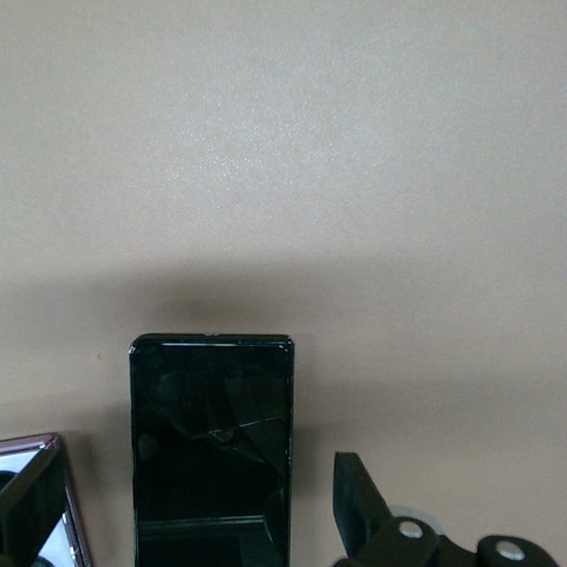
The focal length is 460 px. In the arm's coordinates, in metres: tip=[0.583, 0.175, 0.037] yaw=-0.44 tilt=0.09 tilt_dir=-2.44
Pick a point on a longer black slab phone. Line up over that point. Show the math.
Longer black slab phone: pixel (210, 395)
Spot straight below the gripper: (208, 420)
Error right in the image: about 0.002 m
Error up in the image: about 0.011 m
Image right, in the arm's axes = (cos(yaw), sin(yaw)) = (cos(-0.44), sin(-0.44)) = (0.905, -0.426)
Image up, in the arm's axes = (-sin(yaw), cos(yaw)) = (0.426, 0.905)
Move = error right * image right + error up * image up = 0.002 * (0.905, -0.426) + 0.011 * (0.426, 0.905) = (0.006, 0.009) m
Goal = tip + move = (0.583, 0.175) + (0.006, 0.009) = (0.589, 0.184) m
Length of the move = sqrt(0.006^2 + 0.009^2) = 0.011 m
Lined up to begin with (within 0.02 m)? 0.011 < 0.02, so yes
